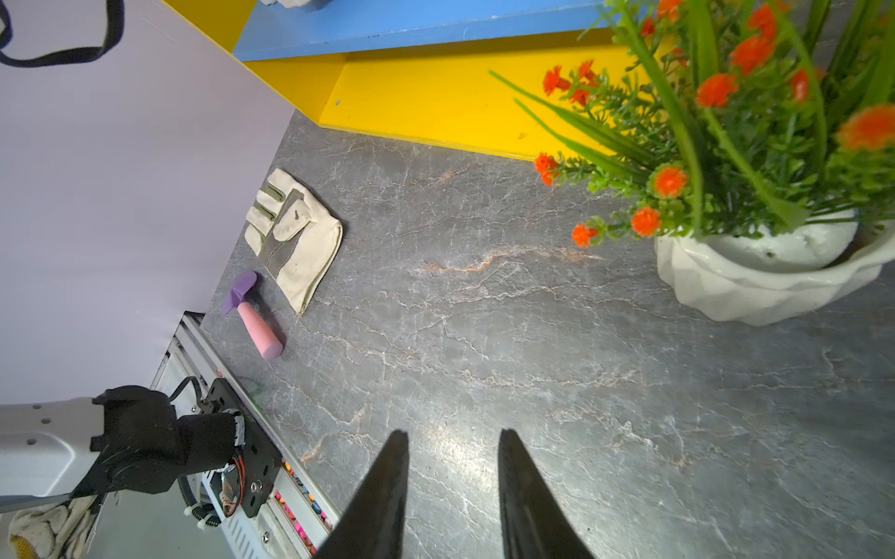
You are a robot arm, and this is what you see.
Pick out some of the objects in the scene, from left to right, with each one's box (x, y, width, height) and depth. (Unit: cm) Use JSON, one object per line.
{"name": "blue and yellow shelf", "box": [166, 0, 465, 159], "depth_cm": 40.2}
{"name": "small pink-handled trowel", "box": [221, 270, 62, 91], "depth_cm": 39.9}
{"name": "white work glove", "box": [244, 169, 99, 147], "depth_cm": 45.9}
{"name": "white flower pot", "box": [655, 227, 240, 99], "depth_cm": 16.0}

